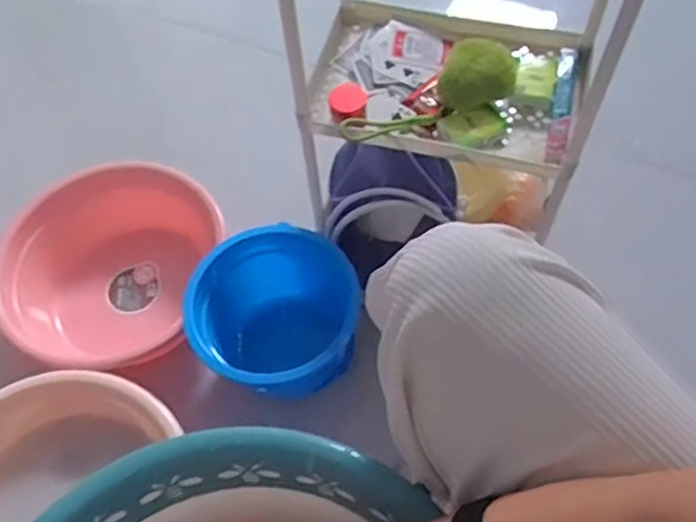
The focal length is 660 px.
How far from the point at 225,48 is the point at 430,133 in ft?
5.10

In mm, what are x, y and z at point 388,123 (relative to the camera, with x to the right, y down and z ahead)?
(45, -149, 716)

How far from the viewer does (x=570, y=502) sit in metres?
0.32

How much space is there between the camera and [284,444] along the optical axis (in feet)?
1.49

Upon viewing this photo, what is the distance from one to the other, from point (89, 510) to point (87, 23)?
182.2cm

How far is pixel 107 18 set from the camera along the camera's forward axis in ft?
6.69

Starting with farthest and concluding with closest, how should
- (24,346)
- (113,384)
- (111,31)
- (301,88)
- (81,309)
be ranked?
(111,31) → (81,309) → (24,346) → (113,384) → (301,88)

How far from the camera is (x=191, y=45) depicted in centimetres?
221.5

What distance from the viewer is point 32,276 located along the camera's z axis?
942 millimetres

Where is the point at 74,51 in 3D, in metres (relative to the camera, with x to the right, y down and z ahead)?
(-0.789, -0.603, 1.916)

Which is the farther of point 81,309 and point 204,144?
point 204,144

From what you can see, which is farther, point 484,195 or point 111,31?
point 111,31

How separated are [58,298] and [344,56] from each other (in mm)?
534

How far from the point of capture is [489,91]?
27.57 inches

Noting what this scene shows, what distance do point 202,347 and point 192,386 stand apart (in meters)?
0.17

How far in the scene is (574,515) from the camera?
0.31m

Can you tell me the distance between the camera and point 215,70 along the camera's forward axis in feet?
6.84

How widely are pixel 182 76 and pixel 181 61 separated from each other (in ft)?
0.23

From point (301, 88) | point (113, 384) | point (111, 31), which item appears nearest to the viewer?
point (301, 88)

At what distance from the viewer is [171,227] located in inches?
37.94

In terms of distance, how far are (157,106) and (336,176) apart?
148.6 centimetres

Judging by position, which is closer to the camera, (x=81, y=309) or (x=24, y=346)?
(x=24, y=346)

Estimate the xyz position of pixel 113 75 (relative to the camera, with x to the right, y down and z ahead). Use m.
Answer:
(-0.736, -0.580, 2.083)
